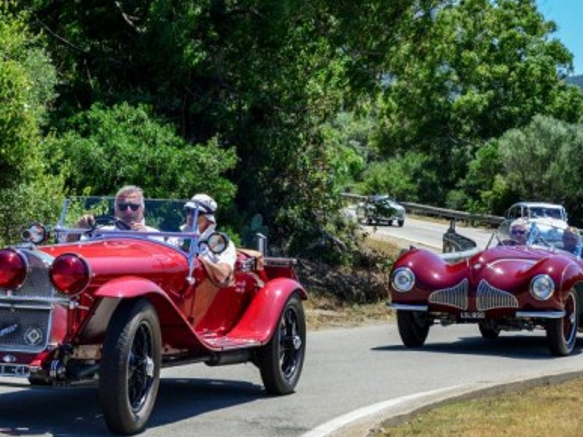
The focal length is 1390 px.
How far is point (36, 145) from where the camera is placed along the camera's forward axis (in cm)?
1844

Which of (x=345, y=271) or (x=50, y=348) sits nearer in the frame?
(x=50, y=348)

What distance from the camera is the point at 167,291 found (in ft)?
33.4

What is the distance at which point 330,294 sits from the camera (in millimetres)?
26777

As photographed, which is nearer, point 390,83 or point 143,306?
point 143,306

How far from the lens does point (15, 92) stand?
57.3 feet

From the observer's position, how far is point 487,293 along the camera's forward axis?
53.5 feet

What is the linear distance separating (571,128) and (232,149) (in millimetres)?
50822

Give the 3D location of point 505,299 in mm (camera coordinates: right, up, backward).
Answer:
(2499, -941, -16204)

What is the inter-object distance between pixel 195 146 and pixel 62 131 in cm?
235

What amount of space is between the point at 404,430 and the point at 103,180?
48.1 feet

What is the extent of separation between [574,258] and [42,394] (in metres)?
8.50

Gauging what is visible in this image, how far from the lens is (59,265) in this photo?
8779 mm

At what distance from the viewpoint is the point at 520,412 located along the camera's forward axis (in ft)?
34.0

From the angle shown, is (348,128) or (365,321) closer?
(365,321)

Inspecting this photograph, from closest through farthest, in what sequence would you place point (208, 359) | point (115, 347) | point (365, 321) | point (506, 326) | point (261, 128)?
point (115, 347) → point (208, 359) → point (506, 326) → point (365, 321) → point (261, 128)

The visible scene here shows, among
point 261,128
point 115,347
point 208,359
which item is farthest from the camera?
point 261,128

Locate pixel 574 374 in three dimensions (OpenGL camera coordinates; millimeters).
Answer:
(2769, -1524, -13553)

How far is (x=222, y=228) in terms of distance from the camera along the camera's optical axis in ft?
80.5

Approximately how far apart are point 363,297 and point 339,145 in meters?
4.71

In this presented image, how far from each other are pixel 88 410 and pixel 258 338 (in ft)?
5.41

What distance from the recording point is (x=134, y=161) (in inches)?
927

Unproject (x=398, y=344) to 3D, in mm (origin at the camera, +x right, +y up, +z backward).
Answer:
(1375, -1617, -17846)
